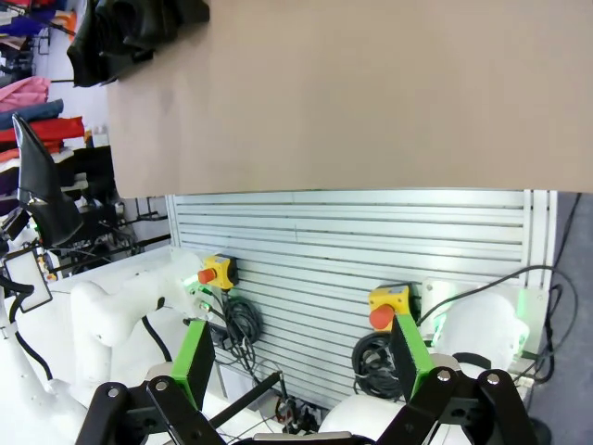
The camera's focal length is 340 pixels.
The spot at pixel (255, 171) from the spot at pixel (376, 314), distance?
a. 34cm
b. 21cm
a
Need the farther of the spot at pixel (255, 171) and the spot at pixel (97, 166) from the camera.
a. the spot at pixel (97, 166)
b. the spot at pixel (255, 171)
a
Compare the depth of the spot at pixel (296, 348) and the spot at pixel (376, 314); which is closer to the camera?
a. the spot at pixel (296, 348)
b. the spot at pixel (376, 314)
b
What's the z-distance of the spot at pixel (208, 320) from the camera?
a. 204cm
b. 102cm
b
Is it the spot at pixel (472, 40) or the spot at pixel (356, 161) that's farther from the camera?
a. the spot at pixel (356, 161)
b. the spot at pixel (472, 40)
a
